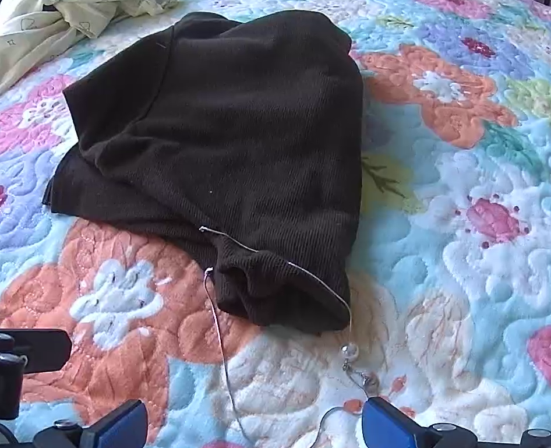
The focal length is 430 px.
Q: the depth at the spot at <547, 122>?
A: About 39.1 cm
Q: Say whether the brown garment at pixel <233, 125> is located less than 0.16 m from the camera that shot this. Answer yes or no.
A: No
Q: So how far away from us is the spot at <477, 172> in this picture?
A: About 33.1 cm
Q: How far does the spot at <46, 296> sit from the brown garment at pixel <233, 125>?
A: About 18.1 cm
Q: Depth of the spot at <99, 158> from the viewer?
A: About 30.1 cm
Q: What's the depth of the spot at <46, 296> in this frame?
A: About 26.5 cm
